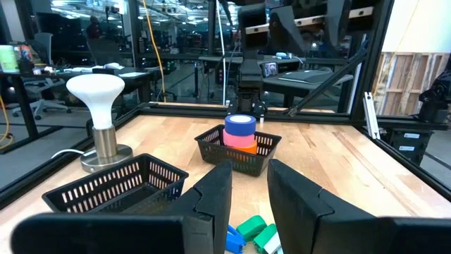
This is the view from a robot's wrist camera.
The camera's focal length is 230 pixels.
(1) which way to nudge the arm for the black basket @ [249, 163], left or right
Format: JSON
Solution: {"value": "right"}
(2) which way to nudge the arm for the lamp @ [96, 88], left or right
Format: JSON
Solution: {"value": "left"}
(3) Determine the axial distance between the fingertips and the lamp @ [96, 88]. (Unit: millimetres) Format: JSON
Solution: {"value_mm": 300}
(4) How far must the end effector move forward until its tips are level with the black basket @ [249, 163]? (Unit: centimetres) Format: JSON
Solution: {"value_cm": 28.8}
